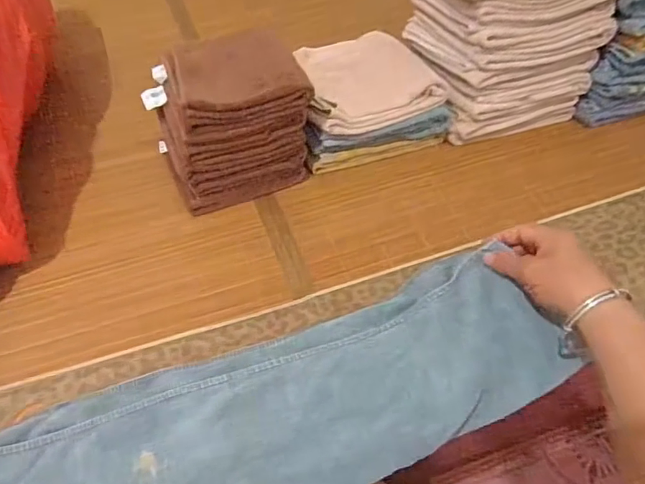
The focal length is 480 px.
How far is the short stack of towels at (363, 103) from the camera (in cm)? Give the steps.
Opposite edges: (306, 128), (447, 96)
Real size ≈ 18.5 cm
Size in the image = sqrt((447 - 306)^2 + (128 - 96)^2) = 145 px
Depth = focal length * real size / size in the image = 480 * 18.5 / 145 = 61.2 cm
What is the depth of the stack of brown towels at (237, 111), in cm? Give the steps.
Opposite edges: (206, 39), (265, 196)
Real size ≈ 19.5 cm
Size in the image = sqrt((265 - 206)^2 + (196 - 39)^2) = 168 px
Depth = focal length * real size / size in the image = 480 * 19.5 / 168 = 55.7 cm
